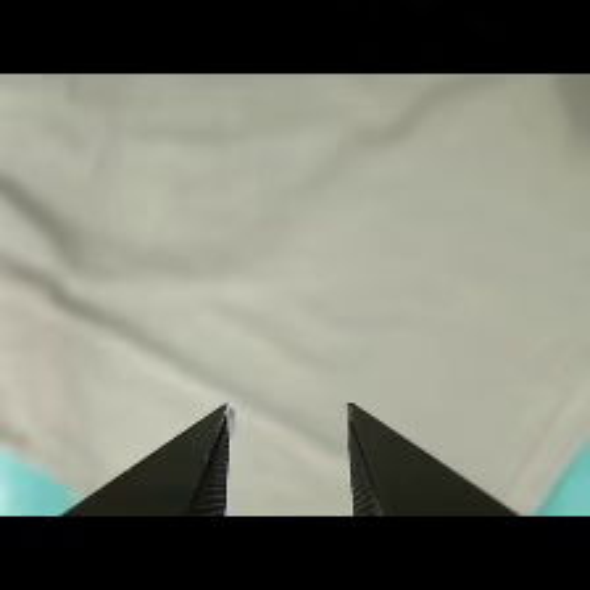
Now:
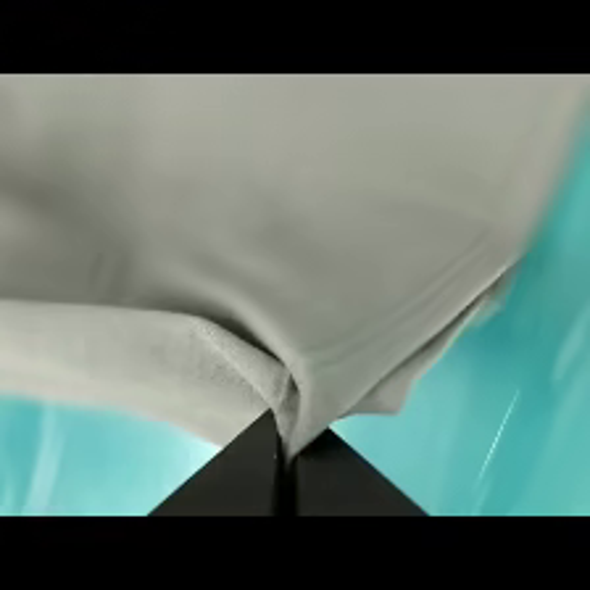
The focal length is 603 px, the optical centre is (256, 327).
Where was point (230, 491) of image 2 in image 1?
on the gripper
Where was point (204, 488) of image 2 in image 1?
on the gripper
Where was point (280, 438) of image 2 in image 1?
on the gripper
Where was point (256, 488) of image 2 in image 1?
on the gripper
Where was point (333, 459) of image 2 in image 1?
on the gripper
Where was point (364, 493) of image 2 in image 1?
on the gripper
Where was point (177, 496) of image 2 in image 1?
on the gripper
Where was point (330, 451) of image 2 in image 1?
on the gripper
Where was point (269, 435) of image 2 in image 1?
on the gripper
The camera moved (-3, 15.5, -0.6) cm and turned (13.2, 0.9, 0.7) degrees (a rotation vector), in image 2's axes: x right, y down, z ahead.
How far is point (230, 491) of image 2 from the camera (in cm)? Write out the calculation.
Same point in image 1: it moves with the camera, so can't triangulate
Depth: about 11.3 cm
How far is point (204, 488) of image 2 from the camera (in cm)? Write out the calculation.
Same point in image 1: it moves with the camera, so can't triangulate
Depth: about 11.5 cm
